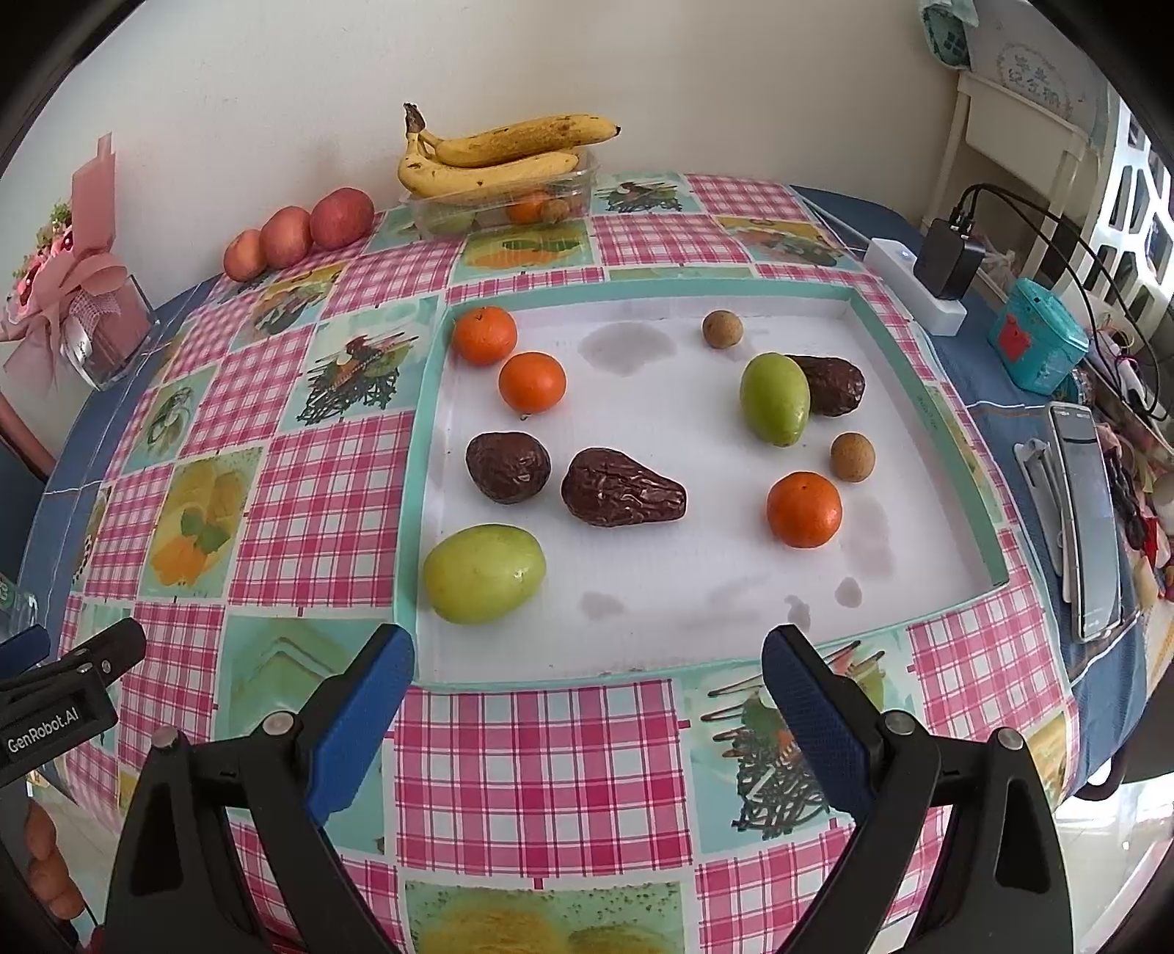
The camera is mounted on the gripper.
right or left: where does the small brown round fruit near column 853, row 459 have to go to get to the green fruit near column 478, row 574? left
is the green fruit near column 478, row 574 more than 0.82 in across yes
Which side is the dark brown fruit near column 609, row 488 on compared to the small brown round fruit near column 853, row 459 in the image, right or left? left
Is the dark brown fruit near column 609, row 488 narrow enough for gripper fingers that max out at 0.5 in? no
